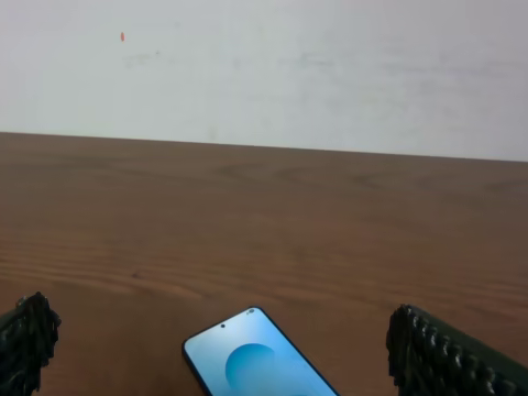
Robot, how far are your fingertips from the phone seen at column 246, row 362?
18.5 centimeters
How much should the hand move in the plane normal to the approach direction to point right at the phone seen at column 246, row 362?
right 1.9 centimeters, down 14.8 centimeters
